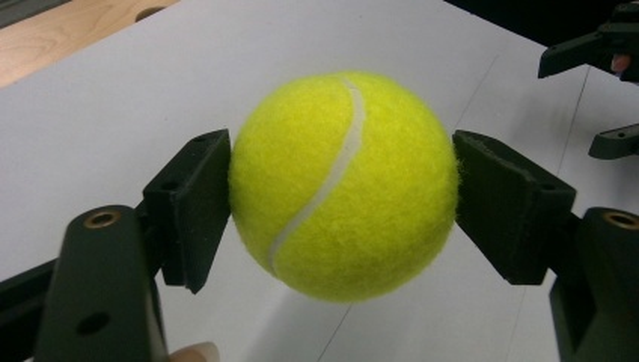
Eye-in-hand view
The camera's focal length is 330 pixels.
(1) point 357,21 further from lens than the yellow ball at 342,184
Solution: yes
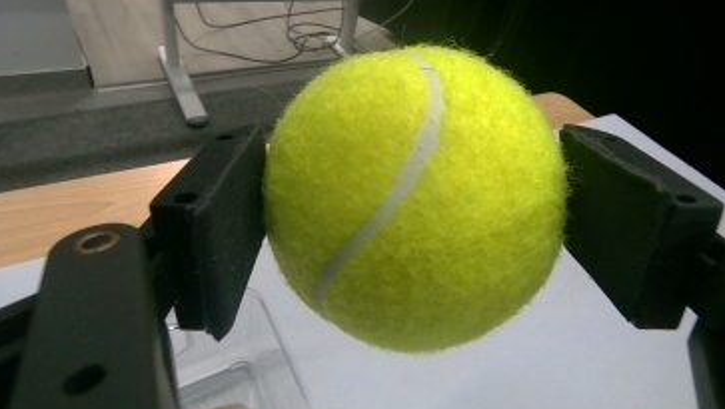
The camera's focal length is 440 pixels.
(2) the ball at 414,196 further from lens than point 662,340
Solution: no
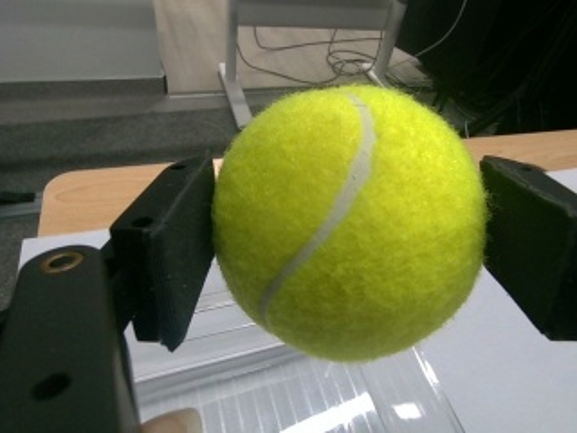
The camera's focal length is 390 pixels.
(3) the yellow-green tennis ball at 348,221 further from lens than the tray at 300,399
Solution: no
